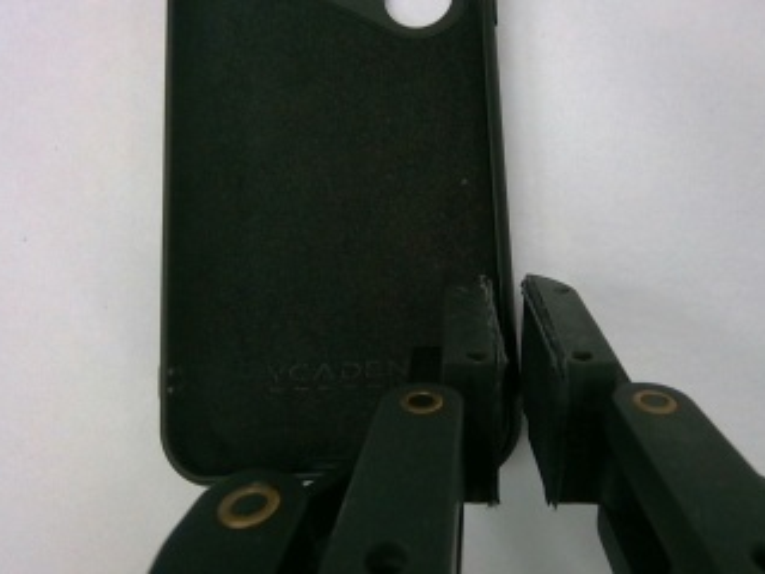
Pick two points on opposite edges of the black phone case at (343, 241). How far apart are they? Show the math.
Actual size: about 6.4 cm
Edges: (166, 241), (508, 241)
Size in the image = 508 - 166 = 342 px
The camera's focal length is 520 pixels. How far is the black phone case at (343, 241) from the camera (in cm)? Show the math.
Depth = focal length * actual size / size in the image = 520 * 6.4 / 342 = 9.7 cm
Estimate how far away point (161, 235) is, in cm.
12.8
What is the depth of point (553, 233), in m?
0.119
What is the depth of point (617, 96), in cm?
12.2
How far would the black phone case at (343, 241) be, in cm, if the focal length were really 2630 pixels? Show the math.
Depth = focal length * actual size / size in the image = 2630 * 6.4 / 342 = 49.2 cm
